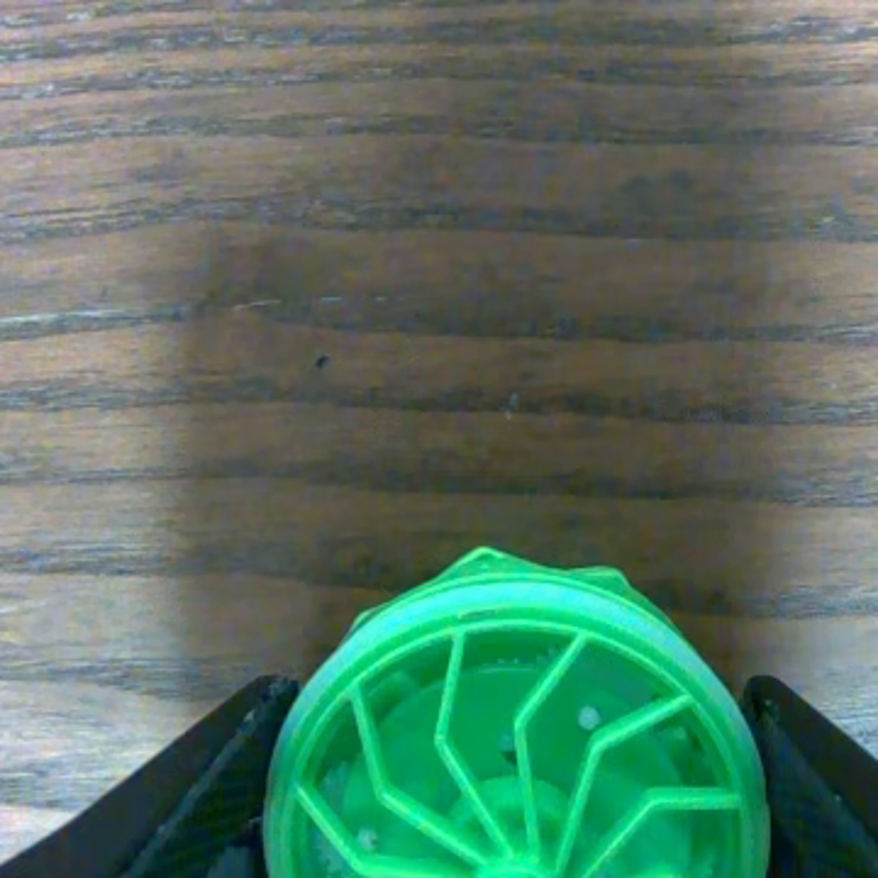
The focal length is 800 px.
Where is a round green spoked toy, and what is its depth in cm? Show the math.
Pixel: (515, 742)
Endpoints: (291, 713), (740, 713)
Span in the image = 740 − 291 = 449 px
True span ≈ 4.5 cm
Distance from the camera = focal length × true span / span in the image = 800 × 4.5 / 449 = 8.0 cm
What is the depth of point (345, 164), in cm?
9.8
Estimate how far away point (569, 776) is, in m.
0.08
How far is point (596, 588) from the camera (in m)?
0.08
